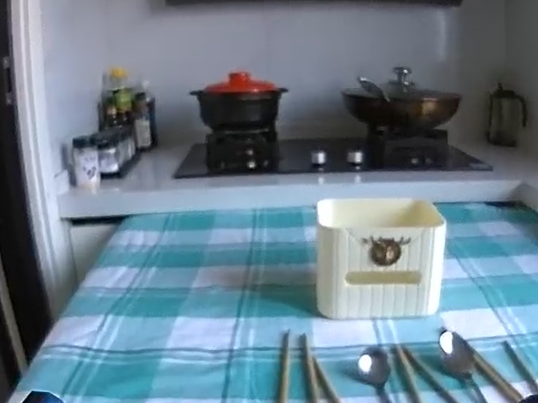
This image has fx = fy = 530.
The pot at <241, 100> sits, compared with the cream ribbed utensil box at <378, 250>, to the left in the photo.
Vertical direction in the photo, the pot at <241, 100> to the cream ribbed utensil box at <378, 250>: down.
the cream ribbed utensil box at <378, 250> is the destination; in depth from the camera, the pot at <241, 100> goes closer
